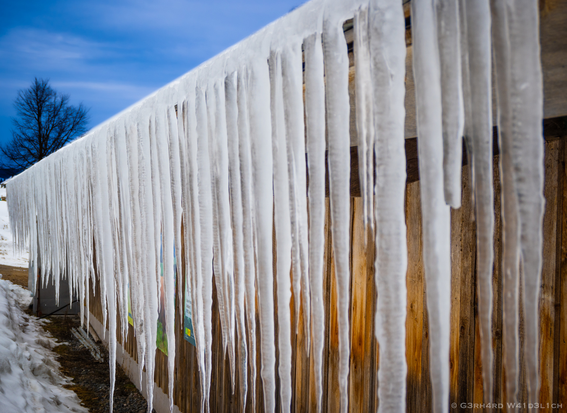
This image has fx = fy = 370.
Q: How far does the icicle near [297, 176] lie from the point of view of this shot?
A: 4.7 ft.
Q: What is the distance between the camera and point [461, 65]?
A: 3.6 ft.
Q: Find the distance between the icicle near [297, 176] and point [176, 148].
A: 3.1 ft.
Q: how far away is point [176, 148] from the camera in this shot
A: 6.8 ft.
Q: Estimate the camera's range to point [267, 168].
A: 5.1 ft.
